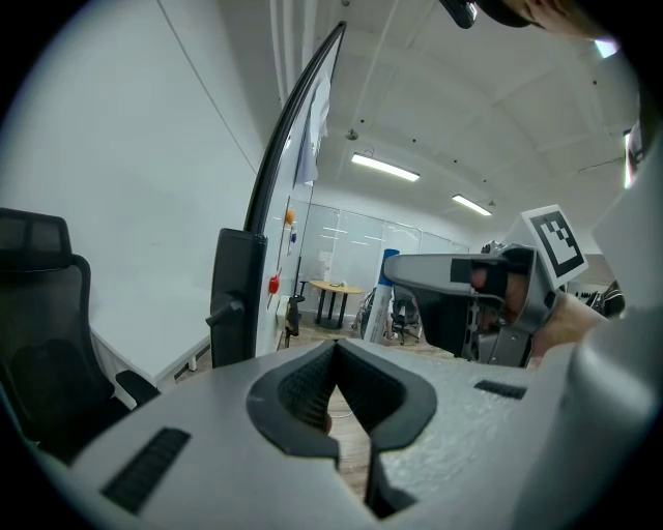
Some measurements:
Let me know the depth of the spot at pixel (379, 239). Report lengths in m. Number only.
3.7

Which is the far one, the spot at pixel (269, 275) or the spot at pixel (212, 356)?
spot at pixel (269, 275)

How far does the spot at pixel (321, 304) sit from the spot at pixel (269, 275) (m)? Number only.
2.9

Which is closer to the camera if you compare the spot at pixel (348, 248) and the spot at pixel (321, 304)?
spot at pixel (321, 304)

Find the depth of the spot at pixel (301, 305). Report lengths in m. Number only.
3.3

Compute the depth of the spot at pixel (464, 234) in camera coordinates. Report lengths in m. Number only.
4.0

